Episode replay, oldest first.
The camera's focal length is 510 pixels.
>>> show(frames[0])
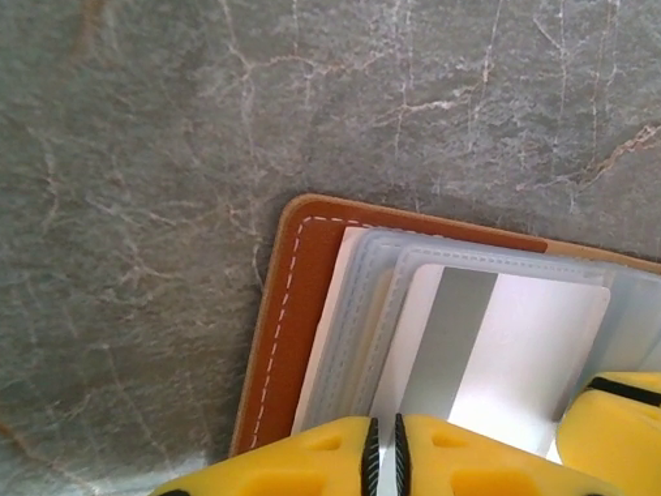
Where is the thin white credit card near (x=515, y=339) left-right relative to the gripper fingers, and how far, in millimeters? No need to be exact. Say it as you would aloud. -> twenty-eight millimetres to the right
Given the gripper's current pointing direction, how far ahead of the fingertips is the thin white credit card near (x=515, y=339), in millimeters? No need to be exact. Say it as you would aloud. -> twenty-one millimetres
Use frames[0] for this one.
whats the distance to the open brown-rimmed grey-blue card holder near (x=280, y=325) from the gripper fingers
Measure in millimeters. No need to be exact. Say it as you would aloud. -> twenty-nine millimetres
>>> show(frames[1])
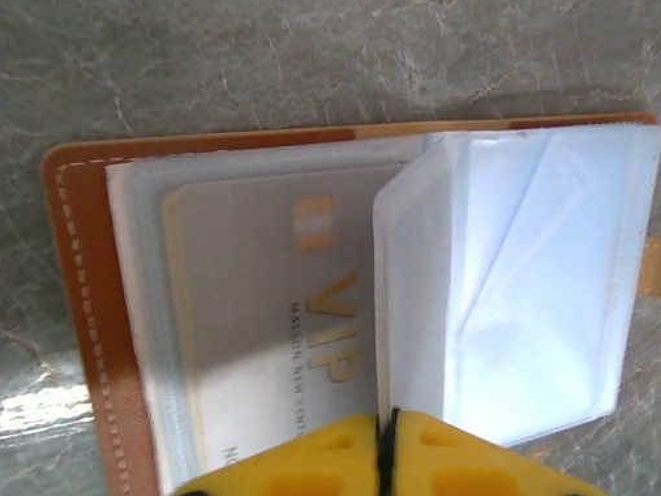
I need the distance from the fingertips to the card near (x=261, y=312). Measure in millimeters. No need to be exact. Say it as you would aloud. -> thirty-five millimetres
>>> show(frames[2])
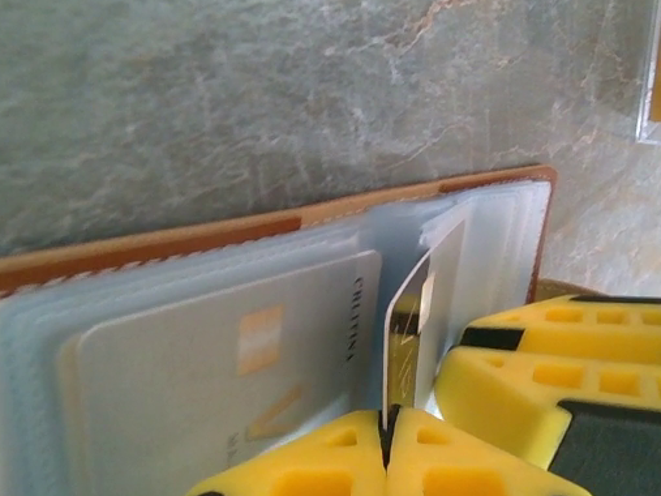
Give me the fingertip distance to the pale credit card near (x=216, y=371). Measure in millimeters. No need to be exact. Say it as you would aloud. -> thirty-four millimetres
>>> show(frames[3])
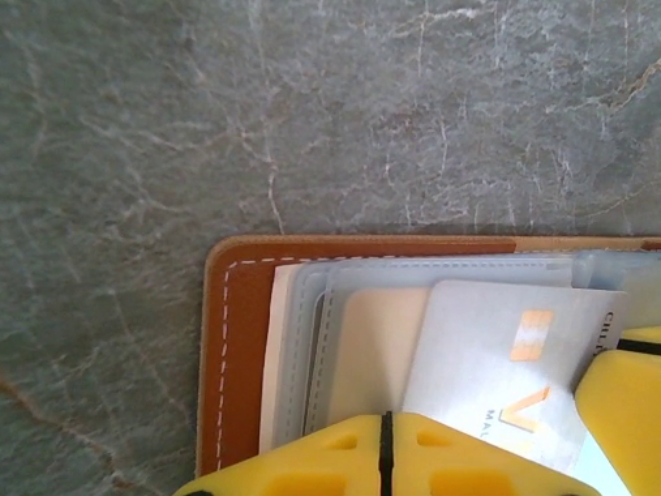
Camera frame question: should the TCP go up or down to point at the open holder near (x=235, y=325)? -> up
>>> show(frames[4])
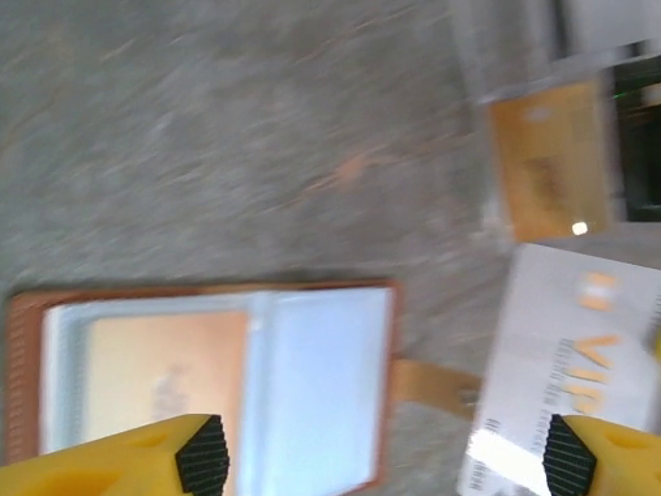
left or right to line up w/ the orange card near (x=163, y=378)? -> left
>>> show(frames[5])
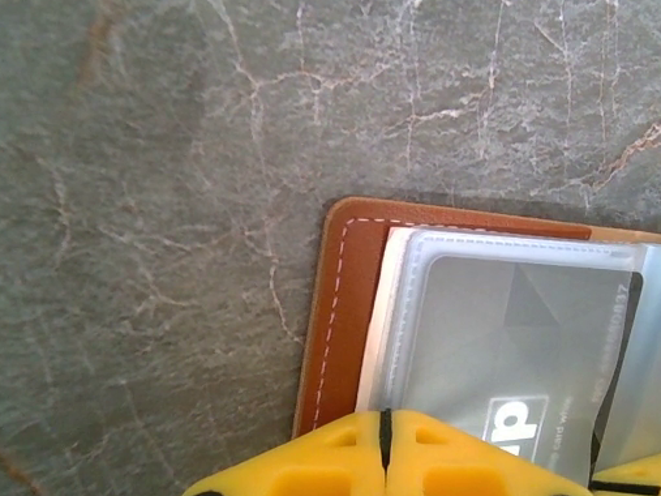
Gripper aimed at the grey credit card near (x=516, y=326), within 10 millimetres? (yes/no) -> no
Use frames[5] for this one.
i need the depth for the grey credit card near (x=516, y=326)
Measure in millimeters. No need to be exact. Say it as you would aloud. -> one hundred five millimetres
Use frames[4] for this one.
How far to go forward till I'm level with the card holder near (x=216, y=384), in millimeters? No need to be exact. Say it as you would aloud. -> seventy-seven millimetres
